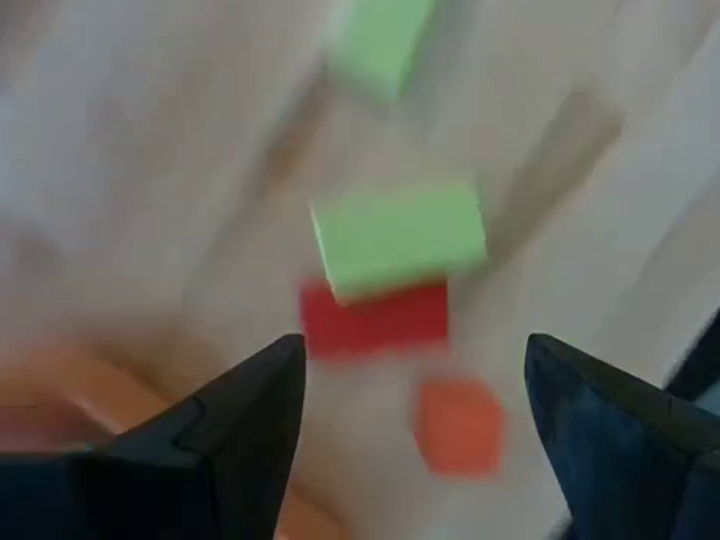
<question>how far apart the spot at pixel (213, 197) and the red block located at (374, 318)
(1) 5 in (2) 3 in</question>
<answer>2</answer>
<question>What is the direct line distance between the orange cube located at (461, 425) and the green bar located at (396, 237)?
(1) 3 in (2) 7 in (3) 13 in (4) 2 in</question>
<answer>1</answer>
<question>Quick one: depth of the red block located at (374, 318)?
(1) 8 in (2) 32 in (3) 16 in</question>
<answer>1</answer>
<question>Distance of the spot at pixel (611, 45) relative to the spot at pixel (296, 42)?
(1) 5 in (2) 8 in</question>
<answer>1</answer>
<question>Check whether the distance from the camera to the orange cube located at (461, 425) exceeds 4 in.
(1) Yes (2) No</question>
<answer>1</answer>
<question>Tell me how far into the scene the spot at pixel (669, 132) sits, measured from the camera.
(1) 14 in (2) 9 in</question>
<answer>2</answer>
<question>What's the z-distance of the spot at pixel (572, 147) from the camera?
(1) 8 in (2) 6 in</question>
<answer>1</answer>
